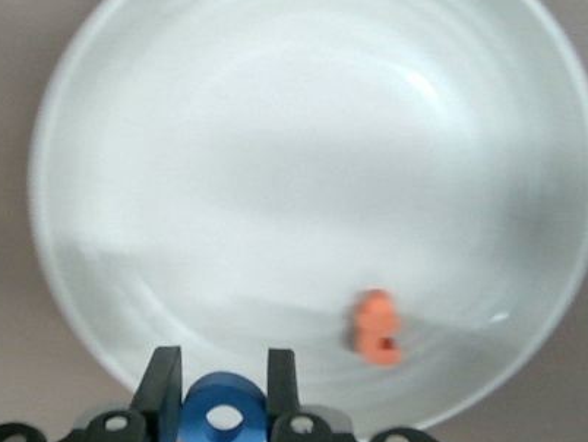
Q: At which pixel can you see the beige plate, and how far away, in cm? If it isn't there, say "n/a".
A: (160,16), 18.5 cm
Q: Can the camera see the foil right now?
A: No.
